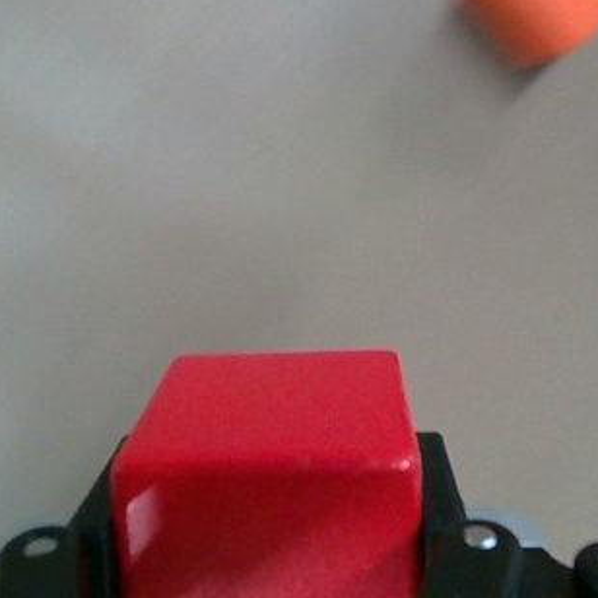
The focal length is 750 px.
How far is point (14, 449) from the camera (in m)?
0.32
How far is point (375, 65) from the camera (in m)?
0.34
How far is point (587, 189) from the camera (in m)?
0.37
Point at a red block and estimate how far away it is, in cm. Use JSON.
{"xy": [270, 478], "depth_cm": 12.0}
